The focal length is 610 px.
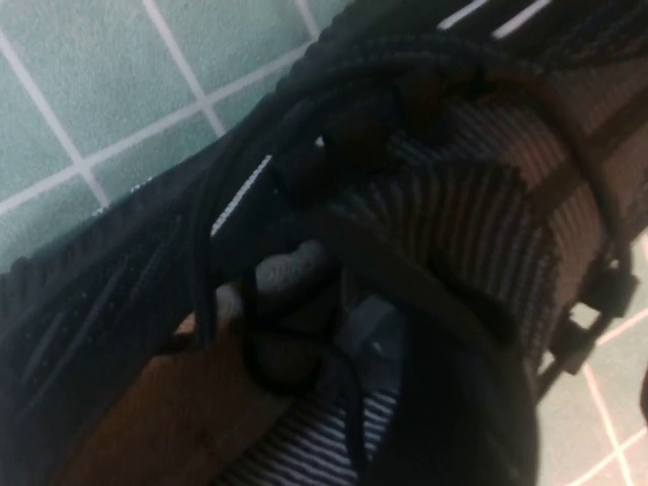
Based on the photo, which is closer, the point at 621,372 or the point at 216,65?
the point at 216,65

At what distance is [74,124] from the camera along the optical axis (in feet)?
0.595

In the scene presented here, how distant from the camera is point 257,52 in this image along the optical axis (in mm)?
189

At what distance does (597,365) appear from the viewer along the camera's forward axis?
248 millimetres

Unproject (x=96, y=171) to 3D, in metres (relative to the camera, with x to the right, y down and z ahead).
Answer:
(-0.067, -0.025, 0.186)

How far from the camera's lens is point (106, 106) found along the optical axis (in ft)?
0.598

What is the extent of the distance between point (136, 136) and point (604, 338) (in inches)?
7.55

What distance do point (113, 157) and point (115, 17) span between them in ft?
0.130

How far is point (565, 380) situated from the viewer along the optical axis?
0.246 m

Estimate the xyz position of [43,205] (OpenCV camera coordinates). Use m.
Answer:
(-0.083, -0.015, 0.184)

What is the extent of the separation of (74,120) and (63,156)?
1.1 centimetres

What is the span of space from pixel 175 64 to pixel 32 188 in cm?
5.6

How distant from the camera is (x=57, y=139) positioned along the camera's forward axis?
0.181 metres

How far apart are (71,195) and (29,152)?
1.6cm

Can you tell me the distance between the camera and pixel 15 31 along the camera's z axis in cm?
17.2

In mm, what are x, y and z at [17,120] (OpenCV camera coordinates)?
(-87, -39, 178)

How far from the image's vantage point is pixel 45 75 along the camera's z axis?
176mm

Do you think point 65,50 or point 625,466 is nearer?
point 65,50

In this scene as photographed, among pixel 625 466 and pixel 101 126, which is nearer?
pixel 101 126

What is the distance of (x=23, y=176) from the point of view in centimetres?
18.1

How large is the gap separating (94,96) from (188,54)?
30 millimetres
